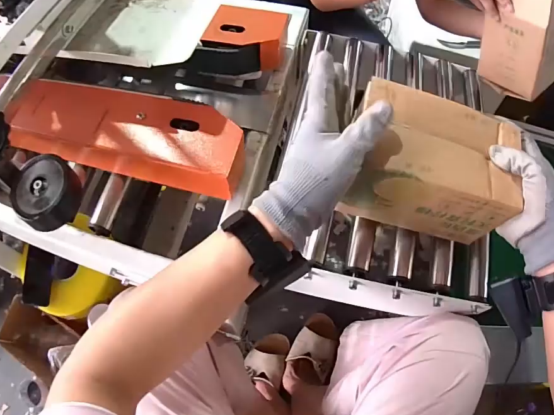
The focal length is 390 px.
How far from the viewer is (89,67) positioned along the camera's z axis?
0.56 metres

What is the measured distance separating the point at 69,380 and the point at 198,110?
0.33 meters

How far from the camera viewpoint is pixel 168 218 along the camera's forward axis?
0.60m

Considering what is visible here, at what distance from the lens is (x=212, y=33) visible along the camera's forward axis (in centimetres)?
50.4

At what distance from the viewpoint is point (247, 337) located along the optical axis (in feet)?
2.95

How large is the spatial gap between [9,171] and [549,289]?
557 millimetres

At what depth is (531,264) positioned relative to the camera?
12.35 inches

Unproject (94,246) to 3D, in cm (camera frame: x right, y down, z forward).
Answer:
(-23.0, 5.1, 45.2)

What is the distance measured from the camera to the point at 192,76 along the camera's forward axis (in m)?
0.60

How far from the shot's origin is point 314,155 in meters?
0.31

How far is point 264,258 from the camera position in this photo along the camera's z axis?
0.31m

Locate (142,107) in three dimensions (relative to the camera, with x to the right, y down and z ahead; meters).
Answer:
(-0.169, -0.126, 0.457)

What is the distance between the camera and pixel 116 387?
247 mm

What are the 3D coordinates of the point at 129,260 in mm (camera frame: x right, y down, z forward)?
(-183, 67, 457)
